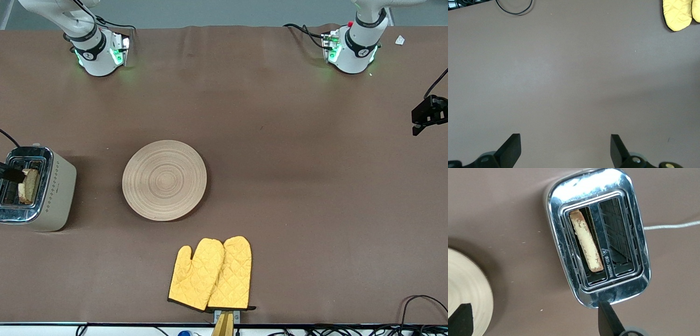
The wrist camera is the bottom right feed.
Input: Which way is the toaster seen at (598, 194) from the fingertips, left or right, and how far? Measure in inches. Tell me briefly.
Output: Best guess: 4 inches right.
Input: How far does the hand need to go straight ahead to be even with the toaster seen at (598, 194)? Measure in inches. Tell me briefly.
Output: That'd be 8 inches.
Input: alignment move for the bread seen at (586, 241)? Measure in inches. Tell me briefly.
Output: Correction is 3 inches right and 1 inch up.
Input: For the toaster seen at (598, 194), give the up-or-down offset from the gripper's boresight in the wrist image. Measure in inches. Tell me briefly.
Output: Jog 4 inches up.
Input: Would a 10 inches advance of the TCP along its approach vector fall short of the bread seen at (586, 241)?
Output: nope
